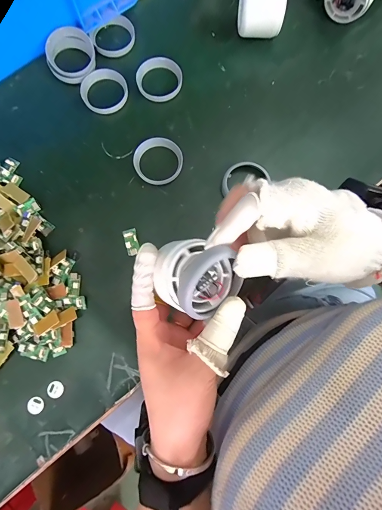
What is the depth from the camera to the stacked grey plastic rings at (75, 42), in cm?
37.5
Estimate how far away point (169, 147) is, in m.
0.362
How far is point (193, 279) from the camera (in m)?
0.207
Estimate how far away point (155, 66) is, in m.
0.381
